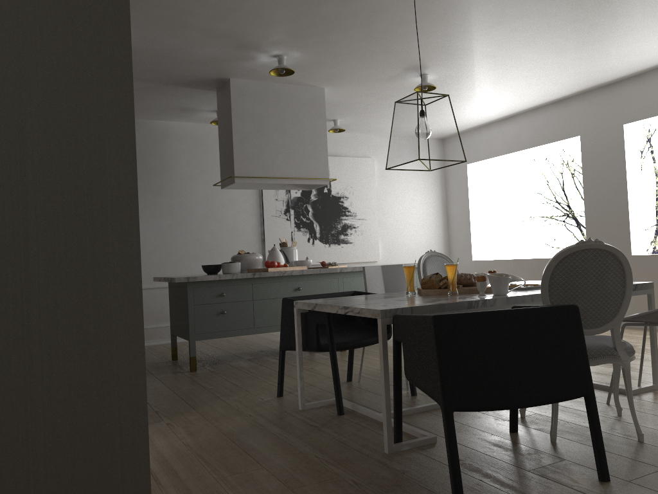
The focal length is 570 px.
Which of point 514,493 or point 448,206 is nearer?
point 514,493

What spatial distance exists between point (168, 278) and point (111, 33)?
3.82 m

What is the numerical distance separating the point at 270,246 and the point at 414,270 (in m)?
3.71

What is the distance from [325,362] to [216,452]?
80.8 inches

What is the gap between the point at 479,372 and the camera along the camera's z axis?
6.27 feet

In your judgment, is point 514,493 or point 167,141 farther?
point 167,141

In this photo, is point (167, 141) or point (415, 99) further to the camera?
point (167, 141)

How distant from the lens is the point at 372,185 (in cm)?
726

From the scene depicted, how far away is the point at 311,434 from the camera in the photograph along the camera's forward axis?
8.57ft

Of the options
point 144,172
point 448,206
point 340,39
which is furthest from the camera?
point 448,206

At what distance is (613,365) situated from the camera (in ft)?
8.74

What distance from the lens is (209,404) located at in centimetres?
327

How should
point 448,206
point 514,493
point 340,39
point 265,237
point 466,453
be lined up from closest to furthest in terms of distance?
point 514,493
point 466,453
point 340,39
point 265,237
point 448,206

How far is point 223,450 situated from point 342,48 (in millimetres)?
3042

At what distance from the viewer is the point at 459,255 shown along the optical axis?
7661mm

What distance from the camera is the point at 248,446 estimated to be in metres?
2.49

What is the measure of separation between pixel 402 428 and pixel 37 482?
2.12m

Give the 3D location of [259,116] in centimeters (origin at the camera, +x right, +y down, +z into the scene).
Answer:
(-60, -113, 494)

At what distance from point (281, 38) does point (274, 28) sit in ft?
0.57

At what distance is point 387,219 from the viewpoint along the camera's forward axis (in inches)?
291

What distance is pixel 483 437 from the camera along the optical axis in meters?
2.44

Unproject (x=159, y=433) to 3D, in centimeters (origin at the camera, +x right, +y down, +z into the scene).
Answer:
(-82, 90, 275)

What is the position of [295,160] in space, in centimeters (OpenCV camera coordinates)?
(-30, -77, 507)
